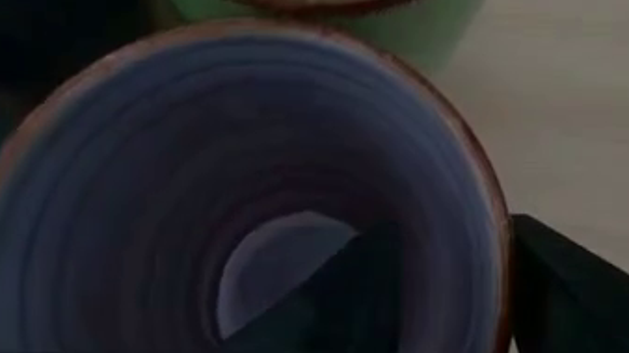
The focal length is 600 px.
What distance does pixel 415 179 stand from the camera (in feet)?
0.372

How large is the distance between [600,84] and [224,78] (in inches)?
6.20

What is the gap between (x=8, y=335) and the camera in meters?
0.100

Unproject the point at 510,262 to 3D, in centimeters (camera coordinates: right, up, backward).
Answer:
(3.0, -1.3, -9.1)

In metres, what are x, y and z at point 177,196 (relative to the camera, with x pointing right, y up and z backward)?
(-0.028, -0.004, -0.131)

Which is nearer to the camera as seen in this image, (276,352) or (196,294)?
(276,352)

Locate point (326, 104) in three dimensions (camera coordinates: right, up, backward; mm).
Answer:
(3, 14, -116)

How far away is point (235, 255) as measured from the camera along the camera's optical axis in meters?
0.155

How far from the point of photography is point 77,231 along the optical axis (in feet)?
0.368

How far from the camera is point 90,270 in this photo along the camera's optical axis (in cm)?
11.7

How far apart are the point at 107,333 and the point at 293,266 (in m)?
0.049

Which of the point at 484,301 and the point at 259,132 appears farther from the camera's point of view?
the point at 259,132

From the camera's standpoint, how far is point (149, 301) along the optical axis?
5.19 inches

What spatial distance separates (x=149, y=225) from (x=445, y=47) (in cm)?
7.5

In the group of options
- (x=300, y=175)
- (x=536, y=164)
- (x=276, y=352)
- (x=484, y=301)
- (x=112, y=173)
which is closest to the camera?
(x=276, y=352)

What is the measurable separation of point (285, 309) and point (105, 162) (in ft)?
0.181

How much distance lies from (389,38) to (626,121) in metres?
0.134

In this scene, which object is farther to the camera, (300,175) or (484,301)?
(300,175)

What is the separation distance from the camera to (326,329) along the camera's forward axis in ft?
0.219

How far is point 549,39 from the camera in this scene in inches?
8.49

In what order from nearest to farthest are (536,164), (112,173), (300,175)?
(112,173), (300,175), (536,164)

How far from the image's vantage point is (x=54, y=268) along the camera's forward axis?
109 mm
